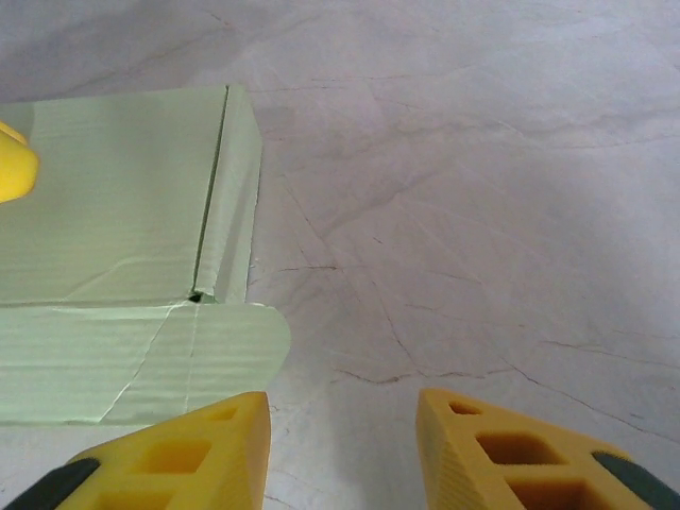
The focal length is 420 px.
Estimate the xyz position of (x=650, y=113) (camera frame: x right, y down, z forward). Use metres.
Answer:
(0.155, -0.071, 0.204)

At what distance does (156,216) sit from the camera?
0.157 metres

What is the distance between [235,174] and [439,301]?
9.8cm

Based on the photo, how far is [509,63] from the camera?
8.97 inches

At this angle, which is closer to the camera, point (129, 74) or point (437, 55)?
point (437, 55)

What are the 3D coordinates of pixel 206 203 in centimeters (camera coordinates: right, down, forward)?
(-4.8, -2.0, 15.7)

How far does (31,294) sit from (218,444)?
0.121 m

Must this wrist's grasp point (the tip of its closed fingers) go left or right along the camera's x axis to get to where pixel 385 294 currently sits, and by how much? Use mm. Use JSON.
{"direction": "right", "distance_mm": 20}

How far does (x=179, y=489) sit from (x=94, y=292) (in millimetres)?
110

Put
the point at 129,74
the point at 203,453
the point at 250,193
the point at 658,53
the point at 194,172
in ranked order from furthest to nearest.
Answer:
1. the point at 129,74
2. the point at 658,53
3. the point at 250,193
4. the point at 194,172
5. the point at 203,453

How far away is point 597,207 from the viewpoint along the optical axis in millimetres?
184

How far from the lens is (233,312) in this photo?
0.137 m

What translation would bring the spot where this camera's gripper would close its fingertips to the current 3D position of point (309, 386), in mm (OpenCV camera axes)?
(-12, 16, 71)

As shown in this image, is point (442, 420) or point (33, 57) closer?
point (442, 420)

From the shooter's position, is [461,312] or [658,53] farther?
[658,53]

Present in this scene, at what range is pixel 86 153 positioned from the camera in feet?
0.576

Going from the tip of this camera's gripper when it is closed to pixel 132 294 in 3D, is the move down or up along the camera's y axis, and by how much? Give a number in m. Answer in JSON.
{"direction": "up", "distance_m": 0.022}

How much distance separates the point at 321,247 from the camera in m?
0.190

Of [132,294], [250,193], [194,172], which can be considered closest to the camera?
[132,294]

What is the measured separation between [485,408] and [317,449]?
93 mm

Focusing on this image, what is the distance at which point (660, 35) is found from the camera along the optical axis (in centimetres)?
22.5

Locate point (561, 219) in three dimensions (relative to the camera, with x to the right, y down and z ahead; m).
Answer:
(0.100, -0.016, 0.184)

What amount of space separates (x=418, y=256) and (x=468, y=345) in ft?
0.141

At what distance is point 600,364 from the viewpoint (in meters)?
0.156

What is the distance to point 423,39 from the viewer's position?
9.57 inches

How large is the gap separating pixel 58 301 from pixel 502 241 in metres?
0.175

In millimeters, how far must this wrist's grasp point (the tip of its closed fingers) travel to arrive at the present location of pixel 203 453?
33
